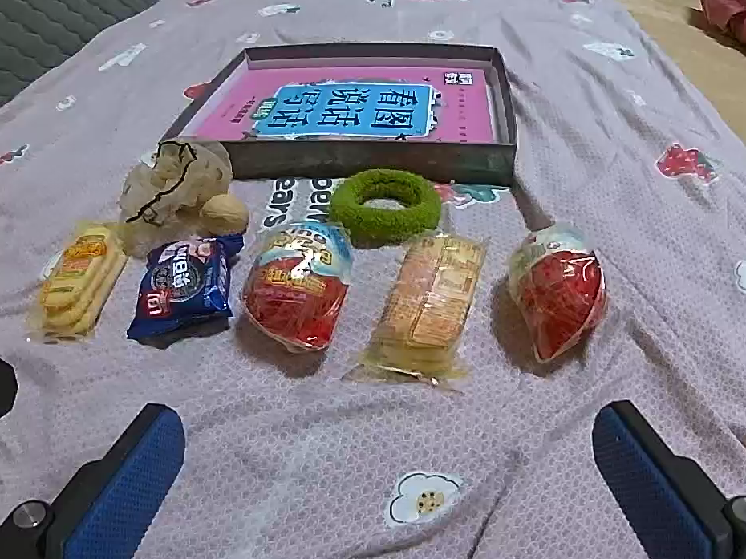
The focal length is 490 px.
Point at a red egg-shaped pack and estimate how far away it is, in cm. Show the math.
Pixel: (298, 291)
Opposite edges: (277, 342), (318, 222)
Apparent size = √((318 − 277)² + (342 − 222)²) = 127 px
Real size ≈ 6.6 cm
Depth = focal length × real size / apparent size = 490 × 6.6 / 127 = 25.5 cm
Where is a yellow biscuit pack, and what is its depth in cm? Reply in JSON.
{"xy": [80, 287], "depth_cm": 26.4}
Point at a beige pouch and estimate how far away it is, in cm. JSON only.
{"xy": [174, 179], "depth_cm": 32.7}
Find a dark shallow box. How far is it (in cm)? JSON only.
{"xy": [389, 163], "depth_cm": 38.4}
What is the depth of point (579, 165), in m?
0.385
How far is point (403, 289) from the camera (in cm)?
25.0
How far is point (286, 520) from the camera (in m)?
0.184
